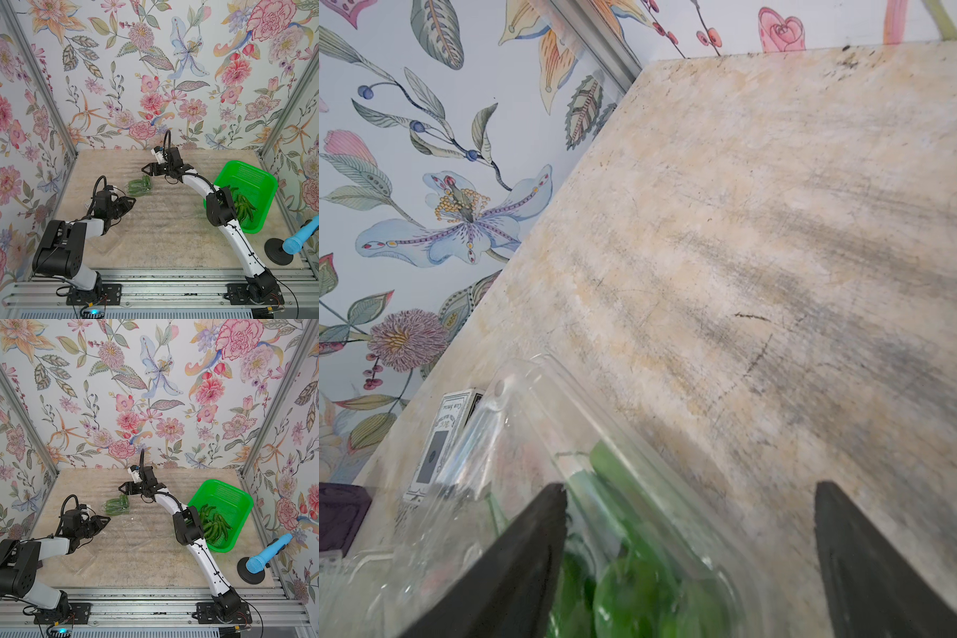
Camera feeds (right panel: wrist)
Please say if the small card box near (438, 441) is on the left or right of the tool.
Left
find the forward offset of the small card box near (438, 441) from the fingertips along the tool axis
17.4 cm
